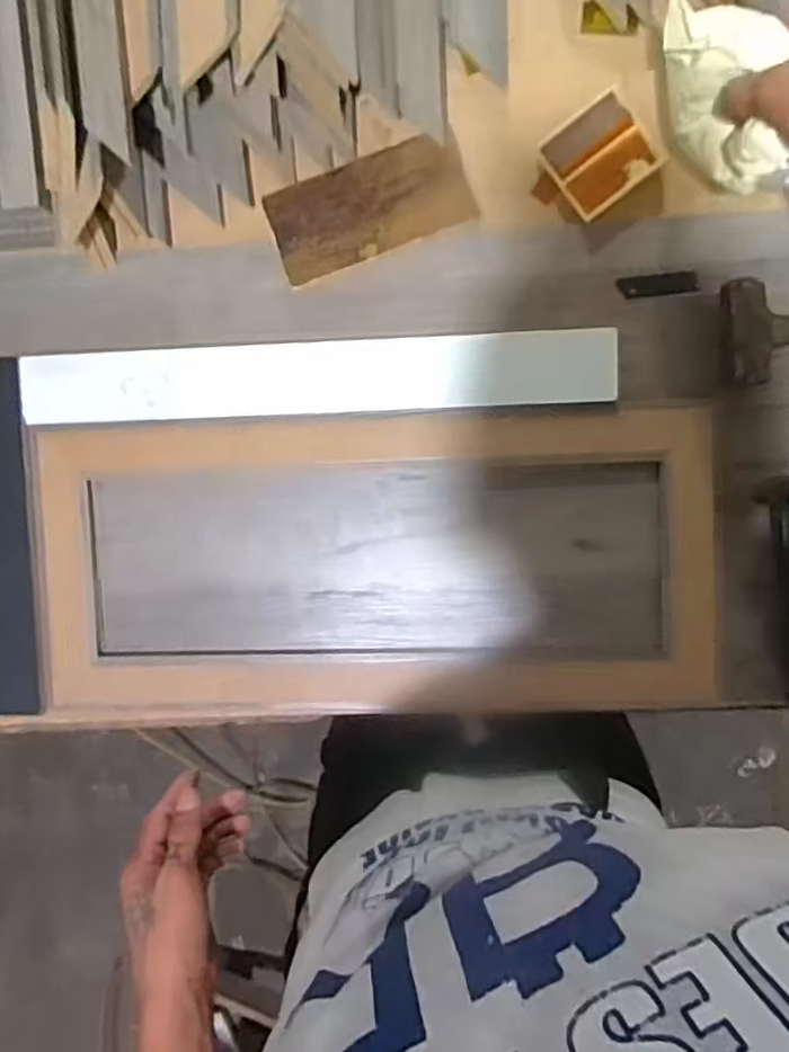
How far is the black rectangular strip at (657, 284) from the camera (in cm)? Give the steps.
Edges: (617, 290), (698, 280)
Physical size ≈ 6.1 cm
Size in the image = √((698 - 617)² + (290 - 280)²) = 82 px
Focal length ≈ 740 px
Depth = focal length · physical size / size in the image = 740 · 6.1 / 82 = 55.0 cm
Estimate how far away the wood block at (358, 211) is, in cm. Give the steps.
Edges: (275, 244), (464, 171)
Physical size ≈ 15.2 cm
Size in the image = √((464 - 275)² + (244 - 171)²) = 203 px
Depth = focal length · physical size / size in the image = 740 · 15.2 / 203 = 55.4 cm
